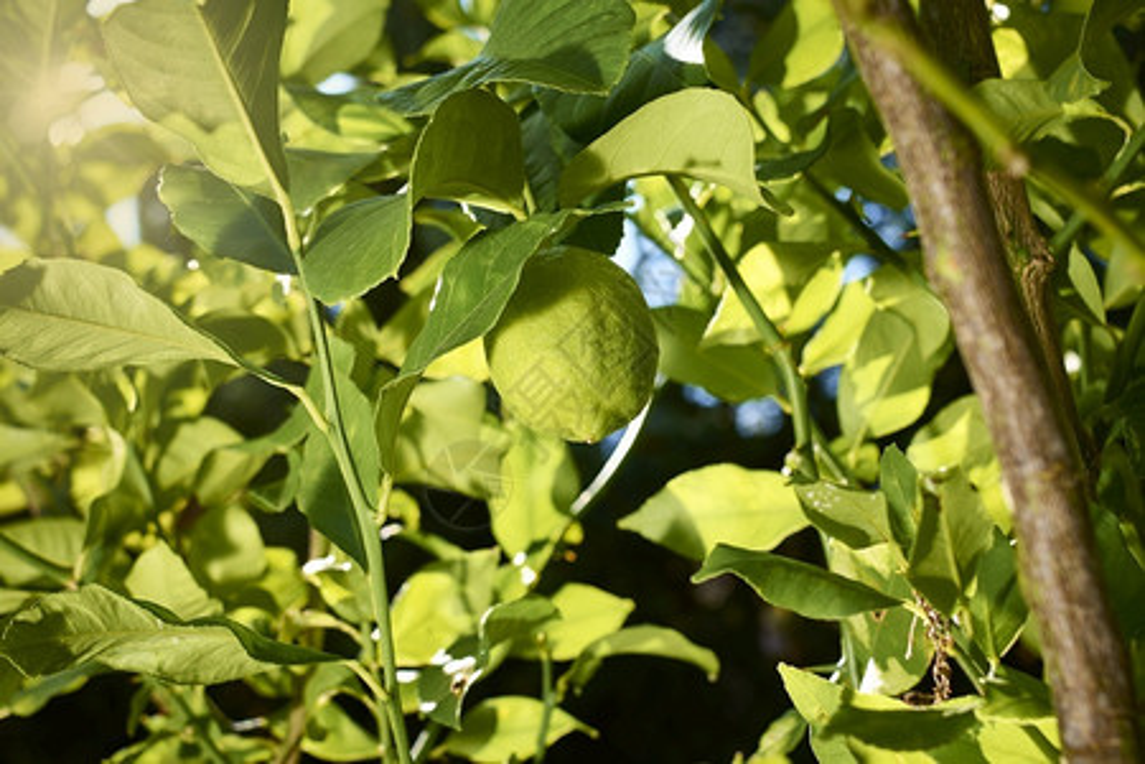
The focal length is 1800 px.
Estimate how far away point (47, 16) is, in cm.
89.0
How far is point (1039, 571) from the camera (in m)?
0.48
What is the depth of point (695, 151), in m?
0.65
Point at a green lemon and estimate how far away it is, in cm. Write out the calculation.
Pixel: (573, 347)
Edge pixels: (573, 248), (573, 439)
Size in pixels = 439 - 248 = 191 px
True size ≈ 7.4 cm
Distance from the camera = focal length · true size / size in pixels = 1800 · 7.4 / 191 = 69.7 cm
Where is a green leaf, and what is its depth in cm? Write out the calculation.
Pixel: (464, 306)
Edge pixels: (377, 431), (535, 215)
Size in pixels = √((535 - 377)² + (431 - 215)²) = 268 px
True size ≈ 9.6 cm
Distance from the camera = focal length · true size / size in pixels = 1800 · 9.6 / 268 = 64.5 cm
